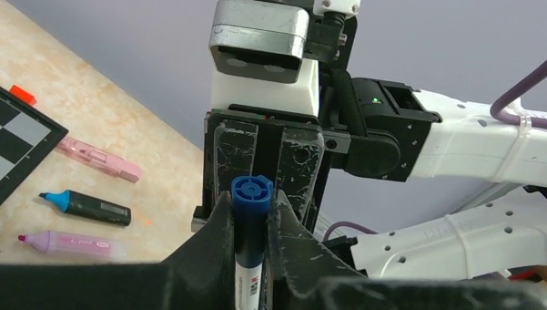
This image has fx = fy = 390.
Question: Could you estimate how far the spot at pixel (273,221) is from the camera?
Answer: 11.4 cm

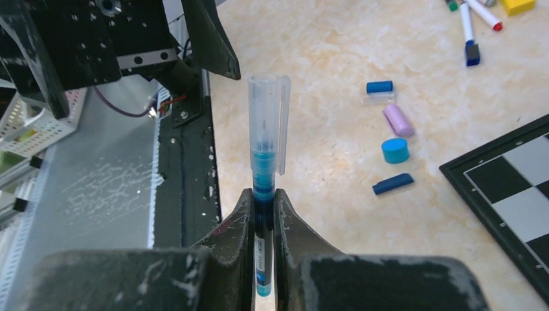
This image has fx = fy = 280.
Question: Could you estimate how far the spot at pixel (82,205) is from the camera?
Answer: 54.3 cm

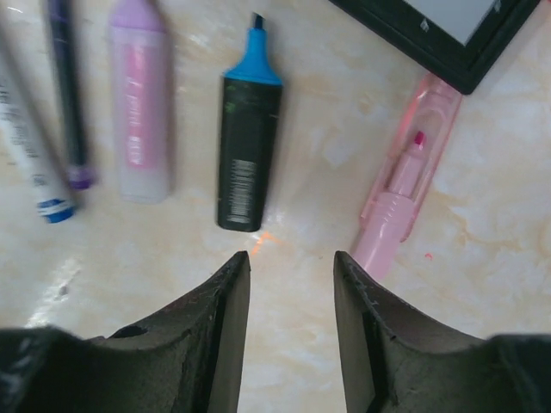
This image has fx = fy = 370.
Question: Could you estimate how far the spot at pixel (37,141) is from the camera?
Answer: 18.2 cm

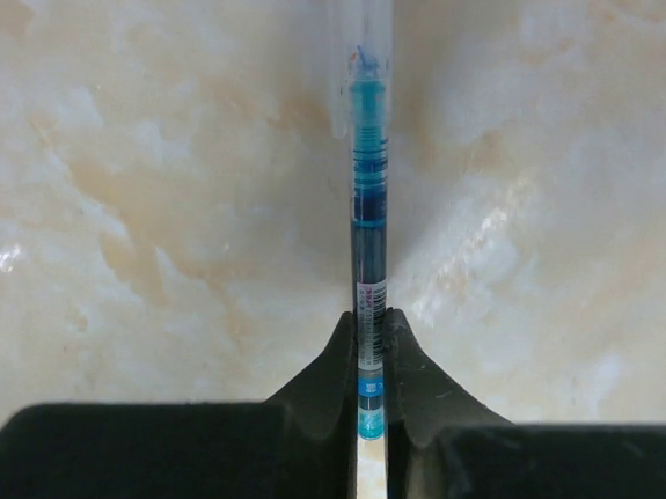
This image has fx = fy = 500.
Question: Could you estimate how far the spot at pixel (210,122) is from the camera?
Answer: 14.1 cm

